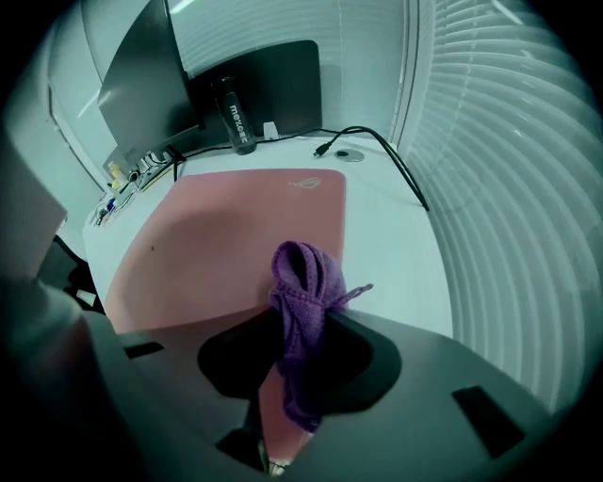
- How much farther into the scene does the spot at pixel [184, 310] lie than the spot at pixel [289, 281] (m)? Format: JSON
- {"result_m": 0.046}
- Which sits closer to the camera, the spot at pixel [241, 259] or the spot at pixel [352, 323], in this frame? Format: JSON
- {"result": "spot at pixel [352, 323]"}
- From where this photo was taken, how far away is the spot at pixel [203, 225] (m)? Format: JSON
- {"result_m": 0.212}
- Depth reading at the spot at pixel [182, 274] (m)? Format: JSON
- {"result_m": 0.165}
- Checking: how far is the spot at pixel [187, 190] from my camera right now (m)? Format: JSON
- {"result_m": 0.286}
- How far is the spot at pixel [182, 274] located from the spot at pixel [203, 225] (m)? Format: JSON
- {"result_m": 0.087}
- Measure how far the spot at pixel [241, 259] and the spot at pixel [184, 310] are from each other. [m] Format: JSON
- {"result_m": 0.102}
